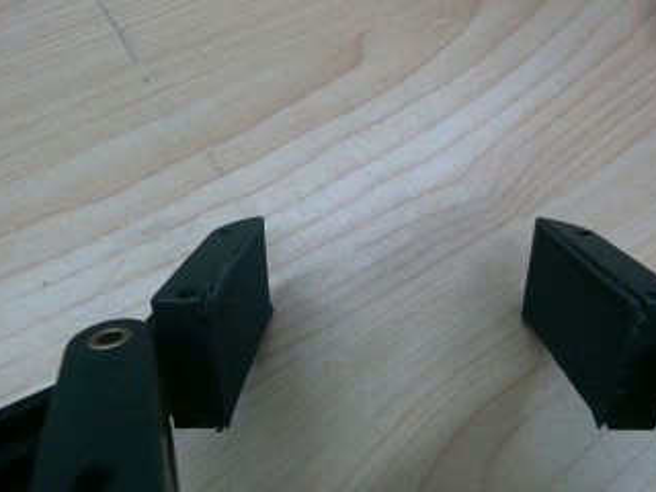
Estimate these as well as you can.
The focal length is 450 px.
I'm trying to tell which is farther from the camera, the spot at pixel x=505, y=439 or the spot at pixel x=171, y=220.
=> spot at pixel x=171, y=220
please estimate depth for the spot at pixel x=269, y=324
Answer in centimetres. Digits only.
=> 10.8
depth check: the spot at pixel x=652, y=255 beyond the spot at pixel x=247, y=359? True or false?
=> true
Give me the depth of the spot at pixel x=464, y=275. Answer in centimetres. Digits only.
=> 11.0
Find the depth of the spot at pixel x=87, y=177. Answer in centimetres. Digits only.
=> 13.1
